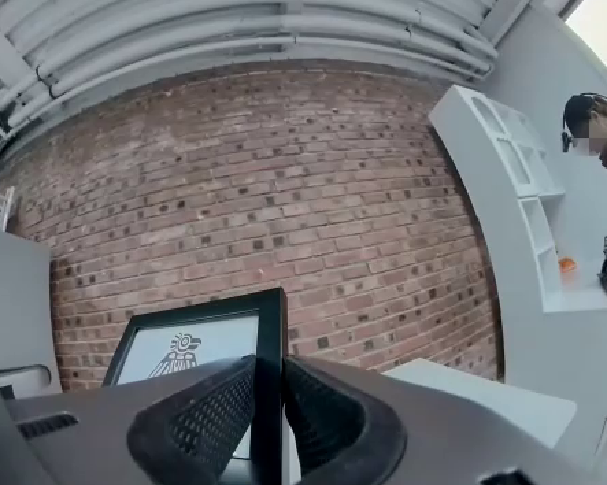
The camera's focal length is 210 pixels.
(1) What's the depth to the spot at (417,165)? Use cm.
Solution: 101.1 cm.
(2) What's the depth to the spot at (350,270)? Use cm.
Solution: 79.7 cm.
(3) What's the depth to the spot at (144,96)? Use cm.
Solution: 87.3 cm.
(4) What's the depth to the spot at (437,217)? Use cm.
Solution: 94.5 cm.
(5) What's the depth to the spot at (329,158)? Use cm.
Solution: 92.1 cm.
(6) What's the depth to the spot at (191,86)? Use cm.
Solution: 93.1 cm.
